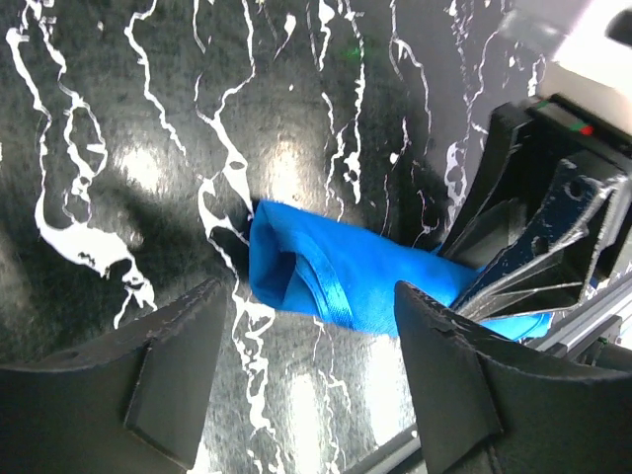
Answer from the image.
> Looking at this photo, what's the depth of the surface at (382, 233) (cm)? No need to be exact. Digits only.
23
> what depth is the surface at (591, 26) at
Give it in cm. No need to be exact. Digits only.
12
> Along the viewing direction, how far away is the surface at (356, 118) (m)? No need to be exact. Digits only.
0.20
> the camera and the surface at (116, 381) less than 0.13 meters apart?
yes
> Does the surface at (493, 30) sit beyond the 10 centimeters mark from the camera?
yes
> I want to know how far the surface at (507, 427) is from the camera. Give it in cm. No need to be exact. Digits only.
6
